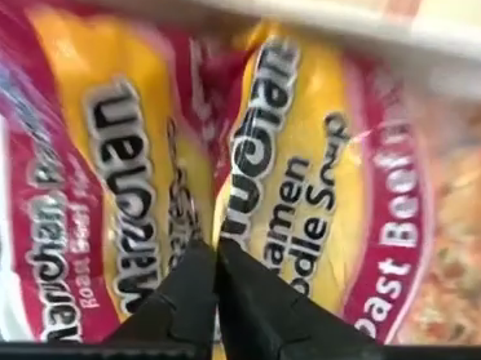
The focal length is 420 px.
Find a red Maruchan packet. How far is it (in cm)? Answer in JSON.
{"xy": [93, 87], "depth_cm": 10.8}
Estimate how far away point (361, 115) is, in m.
0.12
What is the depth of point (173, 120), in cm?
12.0
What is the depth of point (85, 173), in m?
0.11
